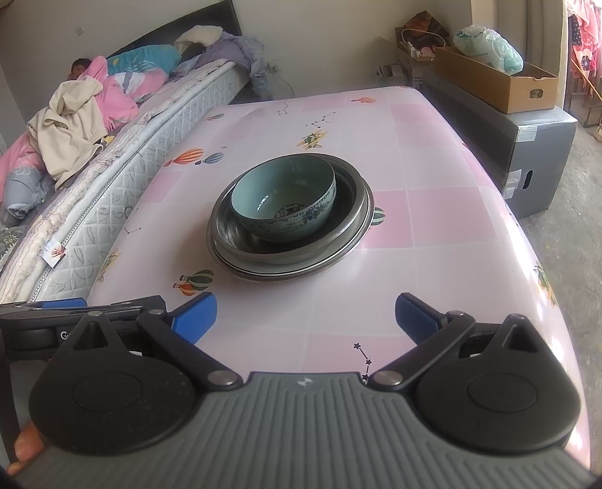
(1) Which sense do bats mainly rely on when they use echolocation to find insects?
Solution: They rely mainly on hearing.
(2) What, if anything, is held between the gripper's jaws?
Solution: The gripper isn't holding anything.
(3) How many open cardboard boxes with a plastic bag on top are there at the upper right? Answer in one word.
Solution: One
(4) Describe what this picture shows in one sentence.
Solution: A black gripper with blue pads faces a pink and white covered table with a greenish bowl nested in metal dishes, beside a mattress piled with clothes and fabric.
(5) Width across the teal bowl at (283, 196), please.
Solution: 11.1 centimetres
